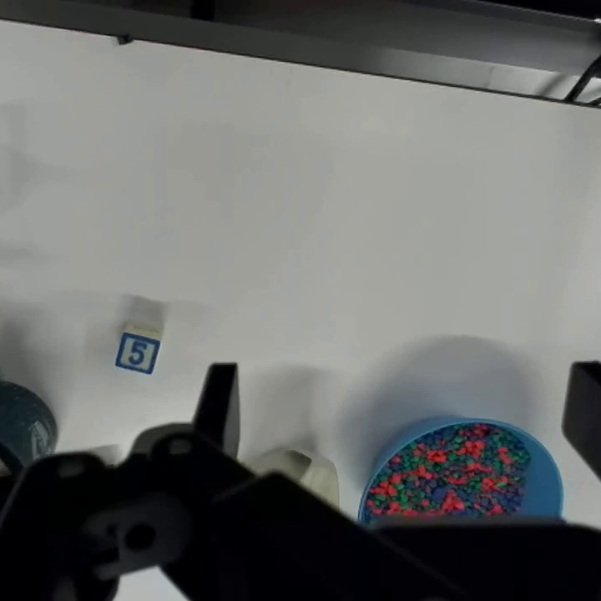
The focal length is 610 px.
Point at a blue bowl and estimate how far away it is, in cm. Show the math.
Location: (542, 484)
Edges: (372, 470), (556, 466)
Span in the image = √((556 - 372)² + (470 - 466)²) = 184 px
Actual span ≈ 15.6 cm
Depth = focal length · actual span / span in the image = 610 · 15.6 / 184 = 51.7 cm
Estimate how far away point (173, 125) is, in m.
0.458
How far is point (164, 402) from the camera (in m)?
0.519
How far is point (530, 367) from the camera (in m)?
0.545
